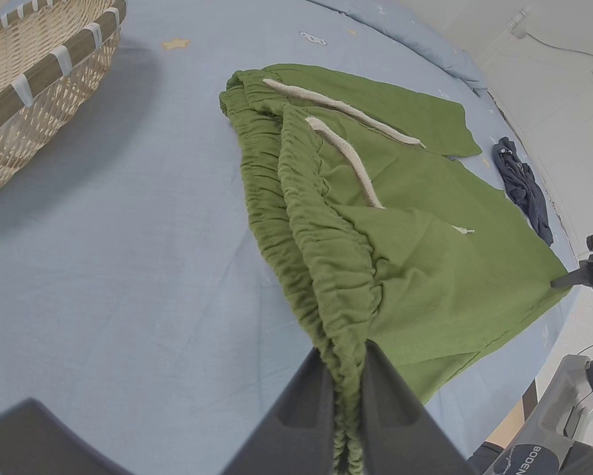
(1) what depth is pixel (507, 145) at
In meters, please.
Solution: 0.532 meters
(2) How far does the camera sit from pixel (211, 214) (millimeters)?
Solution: 161 millimeters
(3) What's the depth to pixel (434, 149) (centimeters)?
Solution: 28.5 centimeters
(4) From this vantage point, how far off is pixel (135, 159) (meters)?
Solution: 0.153 meters
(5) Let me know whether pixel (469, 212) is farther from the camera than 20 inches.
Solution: No
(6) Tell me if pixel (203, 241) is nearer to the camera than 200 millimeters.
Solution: Yes
